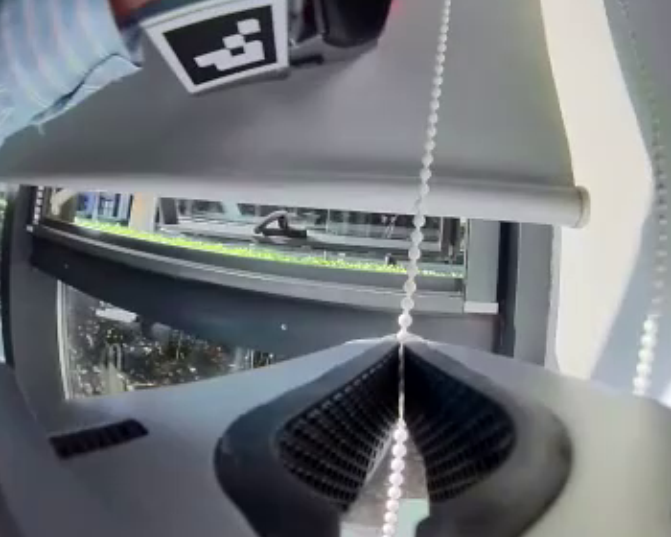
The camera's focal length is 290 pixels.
[request] Range to the spot at x=547, y=311? (Unit: inches) A rough figure will do.
[reply] 9 inches
[request] depth from camera for the spot at x=298, y=2
(Unit: inches) A rough figure will do.
[reply] 4 inches
[request] Could you figure out which of the spot at x=223, y=79 and the spot at x=232, y=27 is farther away?
[reply] the spot at x=223, y=79
[request] Depth reading at the spot at x=495, y=227? (Unit: inches) A rough figure will do.
[reply] 10 inches
[request] What depth would a depth sensor at the camera report for the spot at x=361, y=319? (Unit: inches) A rough figure will do.
[reply] 12 inches
[request] I'd like to know the distance between the spot at x=495, y=227 and the spot at x=547, y=311. (Unit: inches) A rough figure will do.
[reply] 4 inches
[request] Range to the spot at x=472, y=323? (Unit: inches) A rough figure will do.
[reply] 11 inches
